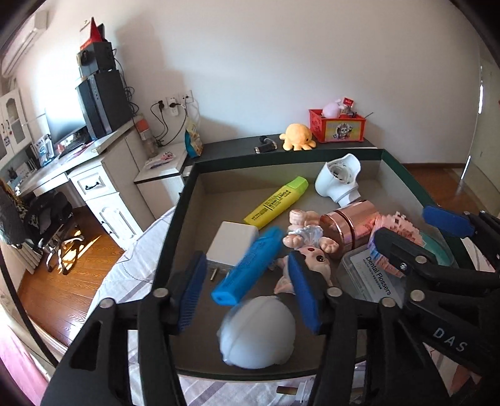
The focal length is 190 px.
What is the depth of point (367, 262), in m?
0.128
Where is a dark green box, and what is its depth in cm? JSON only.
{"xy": [184, 199], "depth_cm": 20.1}
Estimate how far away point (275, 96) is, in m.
1.057
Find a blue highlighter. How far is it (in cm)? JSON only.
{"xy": [250, 265], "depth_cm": 13.8}
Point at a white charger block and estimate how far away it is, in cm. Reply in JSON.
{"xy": [231, 247], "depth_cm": 17.6}
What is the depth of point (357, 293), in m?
0.120
